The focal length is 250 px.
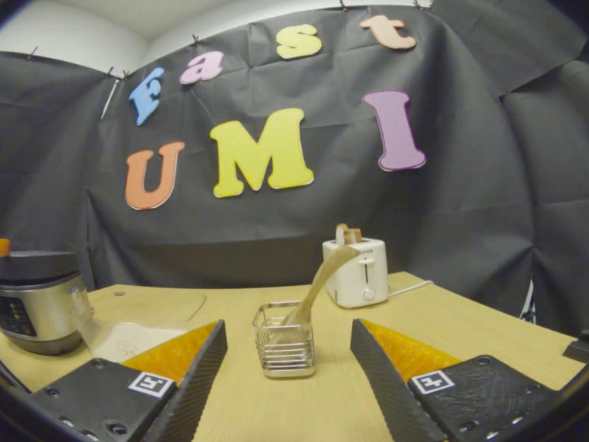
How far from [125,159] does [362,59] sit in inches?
45.90

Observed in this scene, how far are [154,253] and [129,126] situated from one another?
2.544ft

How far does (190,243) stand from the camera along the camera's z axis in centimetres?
88.4

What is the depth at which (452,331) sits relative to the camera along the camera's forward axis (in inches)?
13.46

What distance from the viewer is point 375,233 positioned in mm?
776

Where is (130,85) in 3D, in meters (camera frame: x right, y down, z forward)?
(-0.975, -0.955, 1.091)

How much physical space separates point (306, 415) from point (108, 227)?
1234 mm

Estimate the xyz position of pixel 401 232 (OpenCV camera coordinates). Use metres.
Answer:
(0.342, 0.036, 0.758)

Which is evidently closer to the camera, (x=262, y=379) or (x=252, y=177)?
(x=262, y=379)

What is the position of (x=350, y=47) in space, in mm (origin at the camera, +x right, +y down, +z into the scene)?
(231, -792, 780)

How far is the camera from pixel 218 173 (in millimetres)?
883

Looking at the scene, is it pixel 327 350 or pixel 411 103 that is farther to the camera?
pixel 411 103

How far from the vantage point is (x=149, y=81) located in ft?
3.430

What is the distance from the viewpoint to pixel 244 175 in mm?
853

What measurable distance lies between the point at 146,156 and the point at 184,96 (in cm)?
36.0

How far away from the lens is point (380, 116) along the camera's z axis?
754mm

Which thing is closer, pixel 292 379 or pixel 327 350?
pixel 292 379

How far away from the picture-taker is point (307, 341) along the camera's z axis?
287mm

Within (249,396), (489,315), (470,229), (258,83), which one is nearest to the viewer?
(249,396)

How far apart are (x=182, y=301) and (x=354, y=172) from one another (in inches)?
27.87

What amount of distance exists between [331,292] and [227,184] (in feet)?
1.786

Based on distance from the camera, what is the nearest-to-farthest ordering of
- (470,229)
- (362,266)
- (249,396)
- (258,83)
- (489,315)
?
(249,396) < (489,315) < (362,266) < (470,229) < (258,83)

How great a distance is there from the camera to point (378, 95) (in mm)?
755
